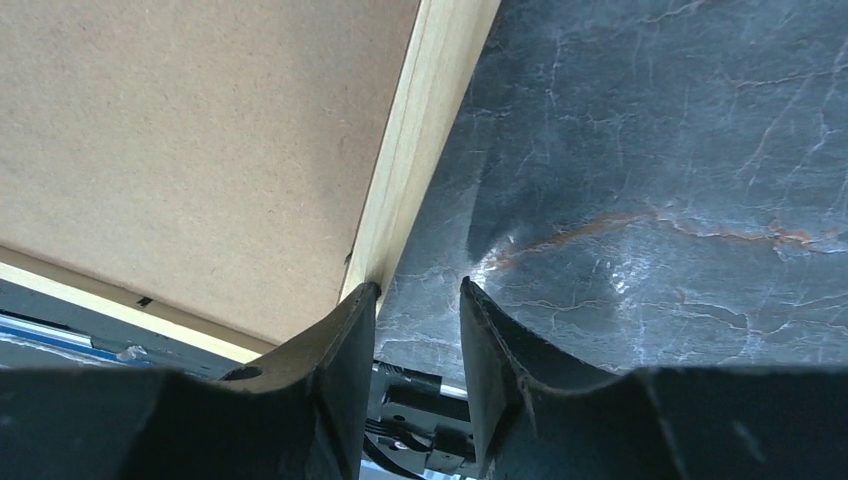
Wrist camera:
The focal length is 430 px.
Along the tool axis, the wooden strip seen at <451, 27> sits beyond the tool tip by twenty millimetres.
